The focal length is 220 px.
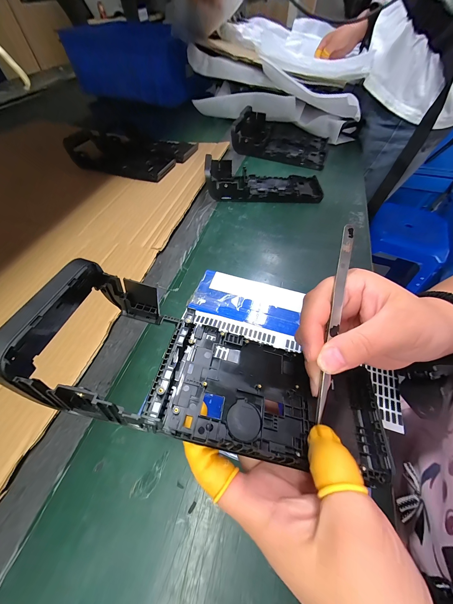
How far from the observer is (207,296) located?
0.909 feet

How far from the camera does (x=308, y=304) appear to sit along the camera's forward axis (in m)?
0.146

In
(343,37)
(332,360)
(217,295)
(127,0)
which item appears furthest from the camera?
(127,0)

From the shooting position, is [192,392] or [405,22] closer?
[192,392]

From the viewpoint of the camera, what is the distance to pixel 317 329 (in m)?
0.138

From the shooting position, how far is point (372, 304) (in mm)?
144

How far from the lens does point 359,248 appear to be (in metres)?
0.352

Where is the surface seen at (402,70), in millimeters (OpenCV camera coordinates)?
(365, -481, 464)

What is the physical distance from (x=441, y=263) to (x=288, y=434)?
99.7 cm

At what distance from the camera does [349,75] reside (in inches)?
20.32

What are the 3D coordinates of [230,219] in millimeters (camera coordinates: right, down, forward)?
(6, -139, 376)

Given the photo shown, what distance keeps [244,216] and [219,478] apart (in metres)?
0.362

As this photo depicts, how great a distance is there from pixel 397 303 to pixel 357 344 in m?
0.038

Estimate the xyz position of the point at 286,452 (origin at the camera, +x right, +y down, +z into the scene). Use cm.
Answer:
(3.5, 8.7, 12.9)

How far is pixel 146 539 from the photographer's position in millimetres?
164

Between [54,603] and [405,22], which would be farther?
[405,22]

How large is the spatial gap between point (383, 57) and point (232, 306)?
646 mm

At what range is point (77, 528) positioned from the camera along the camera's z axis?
167mm

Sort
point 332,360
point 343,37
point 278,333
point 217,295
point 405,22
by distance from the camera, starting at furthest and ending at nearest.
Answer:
point 343,37 > point 405,22 > point 217,295 > point 278,333 > point 332,360

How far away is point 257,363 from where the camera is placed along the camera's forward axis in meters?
0.164

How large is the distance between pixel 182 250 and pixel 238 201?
156 millimetres

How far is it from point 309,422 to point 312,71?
74.9 centimetres

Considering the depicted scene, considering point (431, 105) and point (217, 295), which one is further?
point (431, 105)
